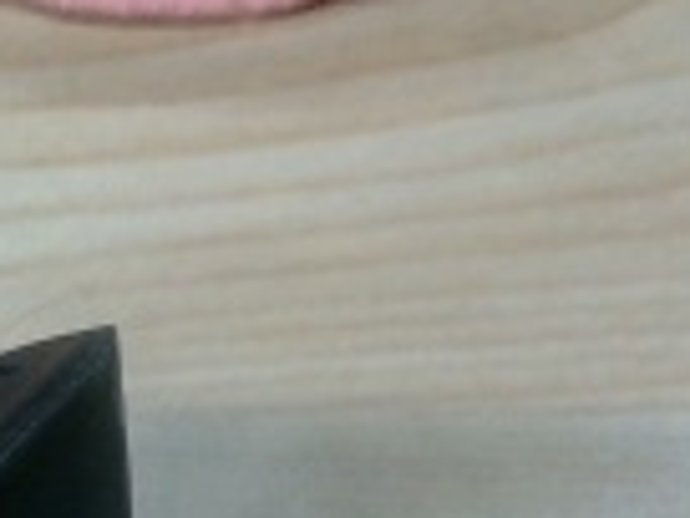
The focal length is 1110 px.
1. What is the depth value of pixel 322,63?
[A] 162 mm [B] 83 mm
A
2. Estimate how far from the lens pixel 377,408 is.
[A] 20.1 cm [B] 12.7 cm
B
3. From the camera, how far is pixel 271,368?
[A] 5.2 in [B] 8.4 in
A
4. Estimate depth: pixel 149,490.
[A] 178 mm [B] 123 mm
B
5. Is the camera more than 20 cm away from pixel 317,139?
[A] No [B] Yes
A
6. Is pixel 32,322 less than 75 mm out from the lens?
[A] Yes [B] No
B
